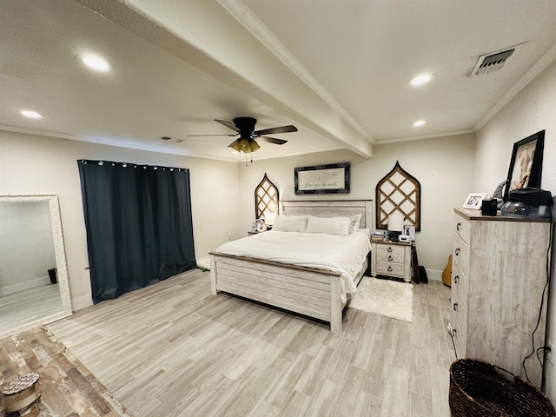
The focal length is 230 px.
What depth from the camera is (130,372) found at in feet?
6.73

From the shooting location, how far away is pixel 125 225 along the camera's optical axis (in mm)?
3684

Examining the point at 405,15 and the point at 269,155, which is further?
the point at 269,155

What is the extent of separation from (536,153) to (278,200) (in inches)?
163

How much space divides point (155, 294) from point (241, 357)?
2.12m

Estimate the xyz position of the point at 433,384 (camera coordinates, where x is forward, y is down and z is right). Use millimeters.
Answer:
(1809, 1397, 1232)

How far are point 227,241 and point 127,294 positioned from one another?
2.43 m

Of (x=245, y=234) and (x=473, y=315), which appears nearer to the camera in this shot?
(x=473, y=315)

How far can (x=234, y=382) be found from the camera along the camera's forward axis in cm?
190

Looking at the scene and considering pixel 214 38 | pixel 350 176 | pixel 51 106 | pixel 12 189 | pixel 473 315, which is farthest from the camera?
pixel 350 176

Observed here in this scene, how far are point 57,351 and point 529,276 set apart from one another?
10.7ft

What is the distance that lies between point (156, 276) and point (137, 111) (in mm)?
2927

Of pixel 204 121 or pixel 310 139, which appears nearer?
pixel 204 121

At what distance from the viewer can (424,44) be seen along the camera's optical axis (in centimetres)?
136

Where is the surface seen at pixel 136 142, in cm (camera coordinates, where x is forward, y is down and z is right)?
(363, -105, -225)

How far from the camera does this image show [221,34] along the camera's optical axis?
1.03 meters

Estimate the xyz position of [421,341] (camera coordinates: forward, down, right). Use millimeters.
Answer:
(2299, 1346, 1452)

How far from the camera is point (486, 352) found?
1681 millimetres

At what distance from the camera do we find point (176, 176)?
440 centimetres

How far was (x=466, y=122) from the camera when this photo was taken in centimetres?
306

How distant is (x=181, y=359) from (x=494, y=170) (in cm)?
383

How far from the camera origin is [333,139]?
8.14ft

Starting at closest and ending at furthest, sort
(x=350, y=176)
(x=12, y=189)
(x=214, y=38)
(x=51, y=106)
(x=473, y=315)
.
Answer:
(x=214, y=38), (x=473, y=315), (x=51, y=106), (x=12, y=189), (x=350, y=176)
